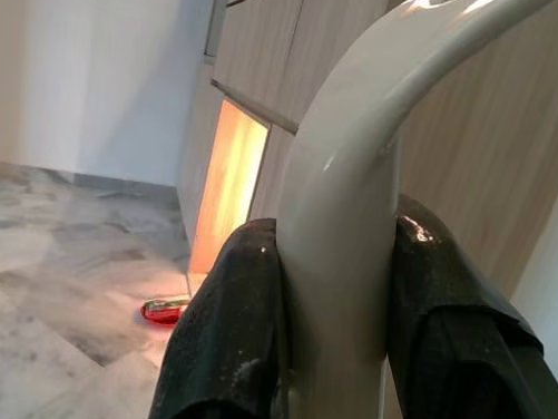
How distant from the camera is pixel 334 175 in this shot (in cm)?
6.6

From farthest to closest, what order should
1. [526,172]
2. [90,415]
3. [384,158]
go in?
[90,415] > [526,172] > [384,158]

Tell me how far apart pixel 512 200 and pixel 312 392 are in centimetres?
79.8

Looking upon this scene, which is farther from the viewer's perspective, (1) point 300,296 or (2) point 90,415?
(2) point 90,415

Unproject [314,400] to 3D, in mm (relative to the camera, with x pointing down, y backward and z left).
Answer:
(35, -83, -6)

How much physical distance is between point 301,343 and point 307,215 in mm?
24

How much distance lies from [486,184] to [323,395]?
0.752 metres

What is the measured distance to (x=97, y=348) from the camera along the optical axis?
1208 millimetres

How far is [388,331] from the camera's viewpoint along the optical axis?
7.6cm

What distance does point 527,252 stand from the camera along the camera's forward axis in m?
0.816

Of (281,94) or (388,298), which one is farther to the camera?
(281,94)

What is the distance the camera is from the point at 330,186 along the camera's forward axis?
6.6 cm

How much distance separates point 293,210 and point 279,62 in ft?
3.259

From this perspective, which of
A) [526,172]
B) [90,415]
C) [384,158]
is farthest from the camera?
[90,415]

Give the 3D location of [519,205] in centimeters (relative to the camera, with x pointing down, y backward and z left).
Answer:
(-0.7, -78.3, -41.1)

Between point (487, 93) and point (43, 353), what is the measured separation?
1158 millimetres

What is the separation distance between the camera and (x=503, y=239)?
31.35 inches

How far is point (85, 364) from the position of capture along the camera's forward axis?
1.136 metres

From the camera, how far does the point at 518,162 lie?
2.477 feet

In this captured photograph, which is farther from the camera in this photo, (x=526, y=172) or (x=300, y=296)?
(x=526, y=172)

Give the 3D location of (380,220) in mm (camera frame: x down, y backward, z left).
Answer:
(2, -69, -15)

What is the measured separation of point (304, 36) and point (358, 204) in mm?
885

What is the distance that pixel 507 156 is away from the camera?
2.445 ft
